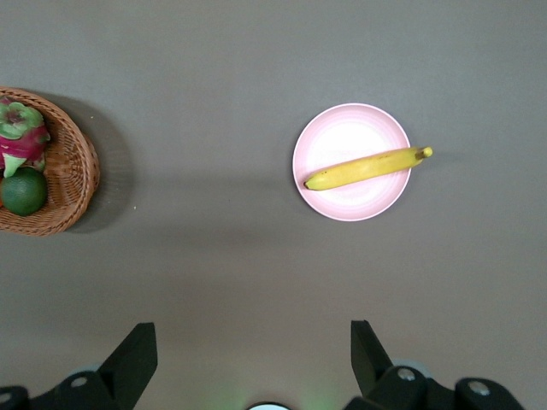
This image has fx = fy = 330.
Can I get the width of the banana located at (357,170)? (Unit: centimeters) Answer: Approximately 3.5 cm.
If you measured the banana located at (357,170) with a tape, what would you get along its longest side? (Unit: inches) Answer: About 8.2 in.
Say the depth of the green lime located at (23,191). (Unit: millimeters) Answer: 558 mm from the camera.
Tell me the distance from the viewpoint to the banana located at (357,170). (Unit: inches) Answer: 21.3 in, roughly.
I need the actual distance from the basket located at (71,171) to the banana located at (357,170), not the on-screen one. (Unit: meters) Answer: I'd say 0.501 m.
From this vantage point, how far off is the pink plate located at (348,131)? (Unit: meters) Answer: About 0.559 m.
